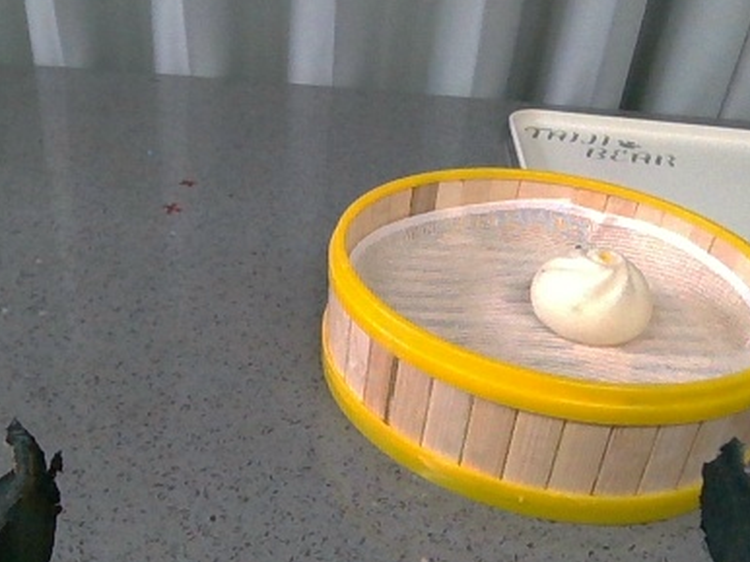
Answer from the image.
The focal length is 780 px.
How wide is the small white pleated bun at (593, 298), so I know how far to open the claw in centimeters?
5.9
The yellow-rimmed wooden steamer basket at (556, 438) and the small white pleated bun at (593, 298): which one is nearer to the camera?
yellow-rimmed wooden steamer basket
